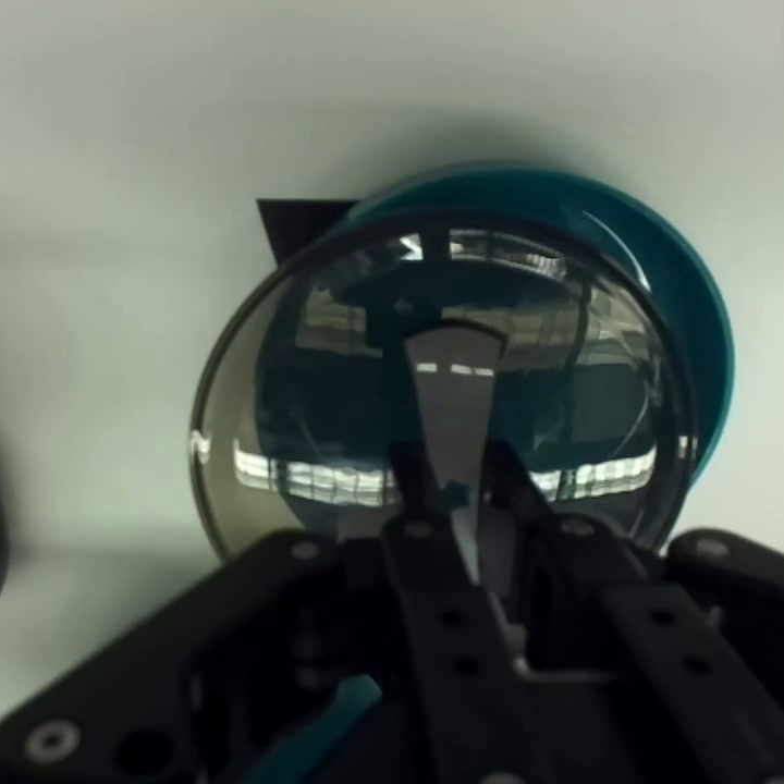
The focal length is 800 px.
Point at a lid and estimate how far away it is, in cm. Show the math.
Position in the image: (491, 317)
Endpoints: (200, 385), (679, 376)
Size in pixels = sqrt((679 - 200)^2 + (385 - 376)^2) = 479 px
Real size ≈ 10.9 cm
Depth = focal length * real size / size in pixels = 800 * 10.9 / 479 = 18.2 cm
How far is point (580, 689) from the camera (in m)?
0.095
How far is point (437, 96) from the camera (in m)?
0.185
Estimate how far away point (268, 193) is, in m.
0.197
